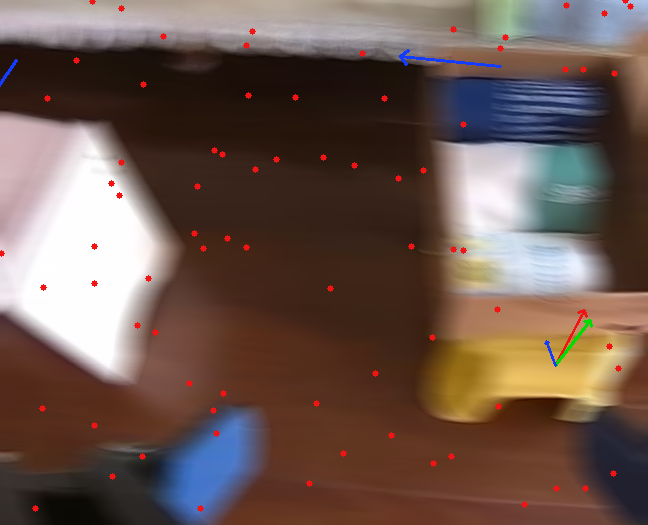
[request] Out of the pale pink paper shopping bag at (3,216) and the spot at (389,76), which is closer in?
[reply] the pale pink paper shopping bag at (3,216)
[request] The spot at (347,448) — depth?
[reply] 73.1 cm
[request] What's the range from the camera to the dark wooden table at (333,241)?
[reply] 83.9 cm
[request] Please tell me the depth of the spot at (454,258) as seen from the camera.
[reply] 55.8 cm
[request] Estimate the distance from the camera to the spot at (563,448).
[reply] 70.6 cm
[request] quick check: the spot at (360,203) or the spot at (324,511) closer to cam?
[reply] the spot at (324,511)
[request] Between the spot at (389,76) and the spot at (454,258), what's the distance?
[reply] 47.3 cm
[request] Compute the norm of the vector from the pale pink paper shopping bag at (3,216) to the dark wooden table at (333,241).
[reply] 43.5 cm
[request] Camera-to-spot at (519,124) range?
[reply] 61.0 cm
